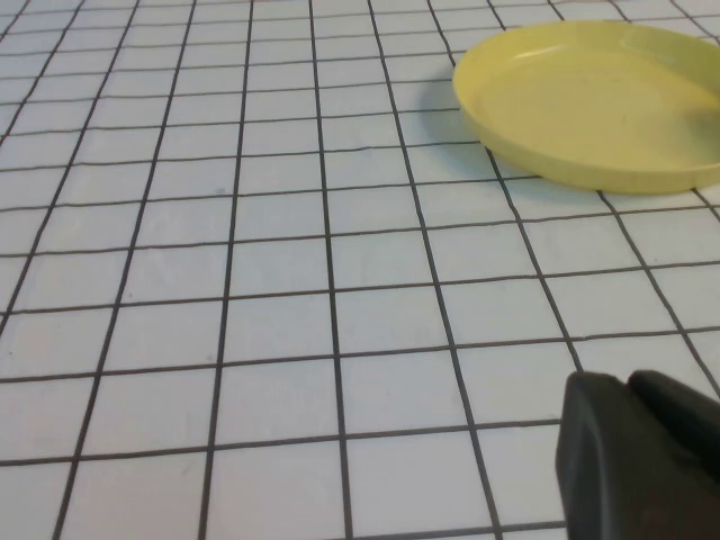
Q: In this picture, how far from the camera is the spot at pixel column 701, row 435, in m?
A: 0.088 m
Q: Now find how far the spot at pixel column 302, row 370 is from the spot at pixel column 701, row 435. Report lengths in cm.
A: 19.7 cm
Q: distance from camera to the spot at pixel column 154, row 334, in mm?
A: 291 mm
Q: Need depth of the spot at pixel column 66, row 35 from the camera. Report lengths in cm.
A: 53.5 cm
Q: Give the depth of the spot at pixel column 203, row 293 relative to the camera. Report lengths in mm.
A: 309 mm
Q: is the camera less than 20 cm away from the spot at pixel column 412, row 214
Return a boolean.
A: false
